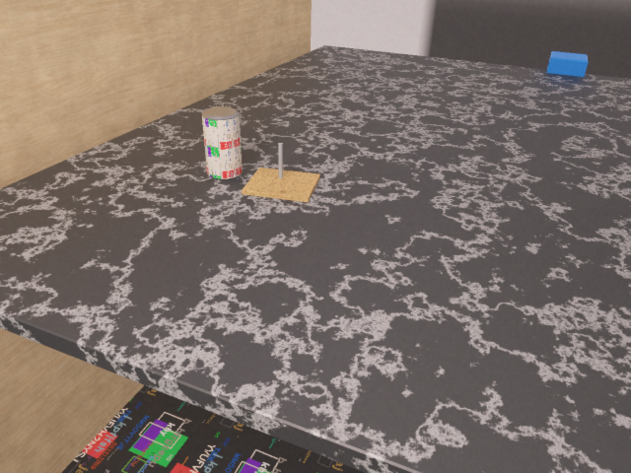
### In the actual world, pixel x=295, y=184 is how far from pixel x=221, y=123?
~16.9 centimeters.

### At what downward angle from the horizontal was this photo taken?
~31°.

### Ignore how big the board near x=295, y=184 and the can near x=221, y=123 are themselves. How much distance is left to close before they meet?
~2.7 centimeters.

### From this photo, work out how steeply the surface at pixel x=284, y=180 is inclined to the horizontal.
~3°.

